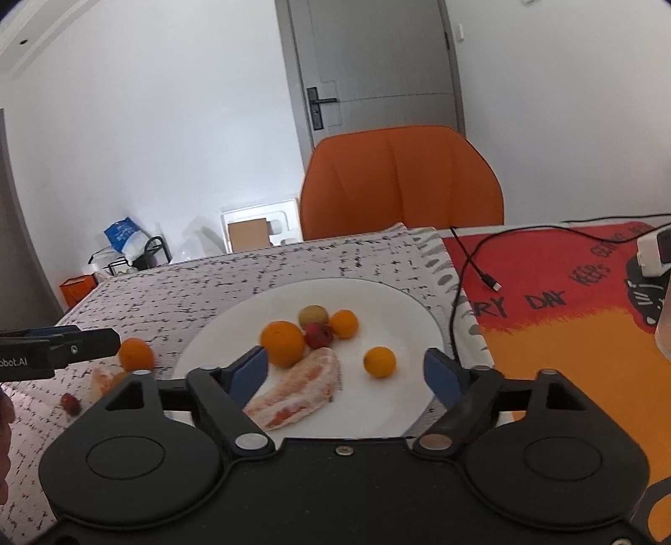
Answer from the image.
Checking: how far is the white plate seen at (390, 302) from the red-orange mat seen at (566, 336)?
6.9 inches
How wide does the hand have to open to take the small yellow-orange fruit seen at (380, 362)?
0.9 inches
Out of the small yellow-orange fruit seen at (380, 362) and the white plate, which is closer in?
The small yellow-orange fruit
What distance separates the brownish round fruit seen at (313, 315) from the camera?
10.9 inches
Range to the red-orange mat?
9.3 inches
